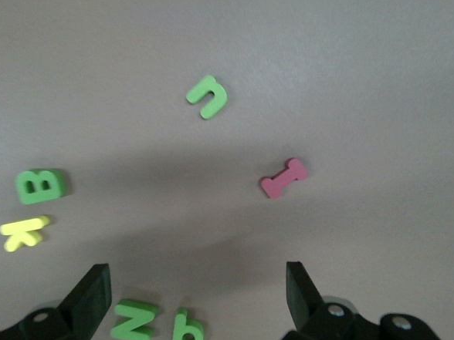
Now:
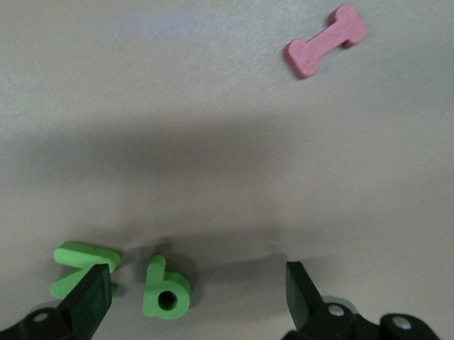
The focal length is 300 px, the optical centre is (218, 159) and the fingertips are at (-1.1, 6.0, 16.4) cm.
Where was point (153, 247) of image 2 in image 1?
[178, 302]
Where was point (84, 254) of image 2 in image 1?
[133, 307]
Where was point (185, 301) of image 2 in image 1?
out of view
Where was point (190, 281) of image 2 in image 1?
[204, 325]
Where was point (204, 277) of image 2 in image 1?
[213, 322]
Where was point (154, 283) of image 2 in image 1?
[180, 327]
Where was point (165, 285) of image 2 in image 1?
[187, 329]
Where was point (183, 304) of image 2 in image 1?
out of view
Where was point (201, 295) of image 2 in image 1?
[211, 335]
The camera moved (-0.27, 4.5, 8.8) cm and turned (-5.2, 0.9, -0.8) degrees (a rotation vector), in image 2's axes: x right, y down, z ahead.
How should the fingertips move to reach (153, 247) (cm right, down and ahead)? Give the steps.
Match in image 1: (178, 302)
Lens distortion: small
With the camera's turn undone = (178, 302) rotated by (5.2, -0.9, 0.8) degrees = (173, 270)
Parallax in y = 270 − 247 = 23 px
Pixels from centre = 270 − 159 = 111 px
Depth = (focal length × move down − pixels from centre × move ahead) ÷ parallax = (300 × 4.5 − 111 × 8.8) ÷ 23 = (1350 − 976.8) ÷ 23 = 373.2 ÷ 23 = 16.2 cm
Right of the camera = (x − centre x) × depth ÷ focal length = (153 − 218) × 16.2 ÷ 300 = -3.5 cm
Down from the camera = (y − centre y) × depth ÷ focal length = (247 − 159) × 16.2 ÷ 300 = 4.8 cm
From the fingertips = (right, down, depth) − fingertips = (-3.5, 4.8, 16.2) − (-1.1, 6.0, 16.4) = (-2.4, -1.2, -0.2) cm
Would the fingertips close on that exact spot? maybe
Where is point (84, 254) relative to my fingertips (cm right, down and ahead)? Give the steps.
Match in image 1: (133, 307)
Lens distortion: small
With the camera's turn undone = (133, 307) rotated by (5.2, -0.9, 0.8) degrees = (130, 274)
Parallax in x = 130 − 84 = 46 px
Pixels from centre = 130 − 218 = -88 px
Depth = (focal length × move right − pixels from centre × move ahead) ÷ parallax = (300 × (-0.27) − (-88) × 8.8) ÷ 46 = (-81 − (-774.4)) ÷ 46 = 693.4 ÷ 46 = 15.1 cm
Right of the camera = (x − centre x) × depth ÷ focal length = (84 − 218) × 15.1 ÷ 300 = -6.7 cm
Down from the camera = (y − centre y) × depth ÷ focal length = (254 − 159) × 15.1 ÷ 300 = 4.8 cm
From the fingertips = (right, down, depth) − fingertips = (-6.7, 4.8, 15.1) − (-1.1, 6.0, 16.4) = (-5.6, -1.2, -1.3) cm
Would the fingertips close on that exact spot? no
